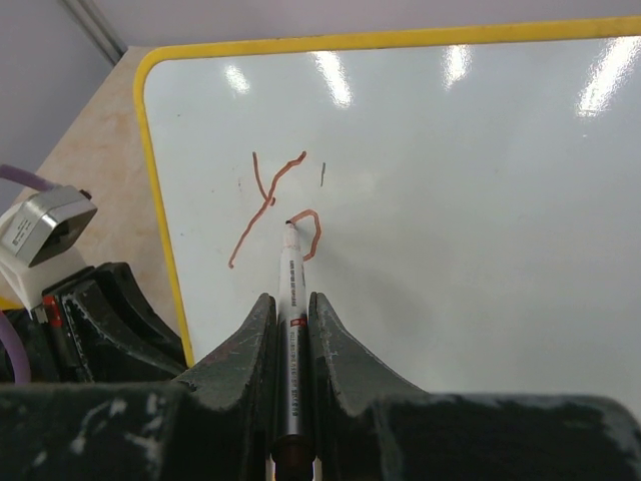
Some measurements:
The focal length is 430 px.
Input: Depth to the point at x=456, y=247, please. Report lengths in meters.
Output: Around 0.19 m.
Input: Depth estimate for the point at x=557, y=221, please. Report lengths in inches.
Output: Maybe 6 in.
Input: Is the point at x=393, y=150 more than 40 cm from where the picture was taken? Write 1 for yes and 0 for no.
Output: 0
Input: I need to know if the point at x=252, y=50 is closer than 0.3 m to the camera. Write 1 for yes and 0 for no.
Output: 1
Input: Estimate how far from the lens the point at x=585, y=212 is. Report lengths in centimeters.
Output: It's about 16 cm away.
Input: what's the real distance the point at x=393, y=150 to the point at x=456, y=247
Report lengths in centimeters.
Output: Straight line: 5 cm.
